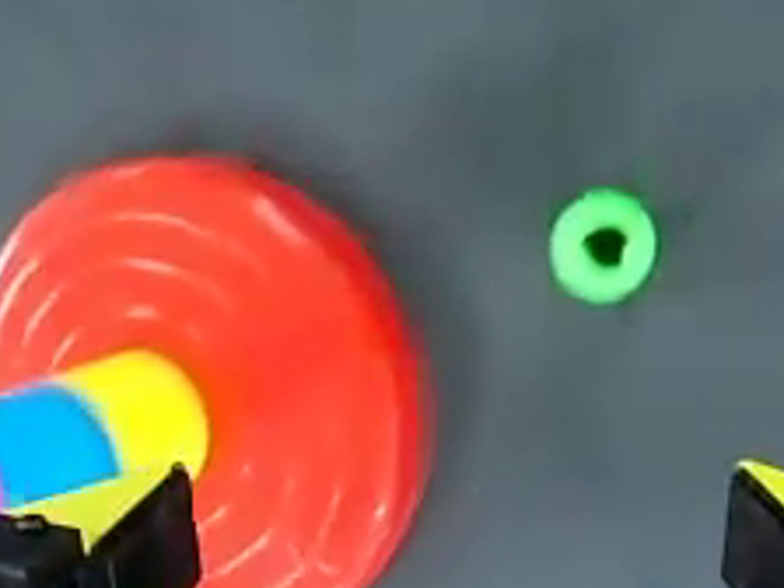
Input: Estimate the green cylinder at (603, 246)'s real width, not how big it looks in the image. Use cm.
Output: 2.5 cm.
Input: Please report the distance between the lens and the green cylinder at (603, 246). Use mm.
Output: 174 mm.
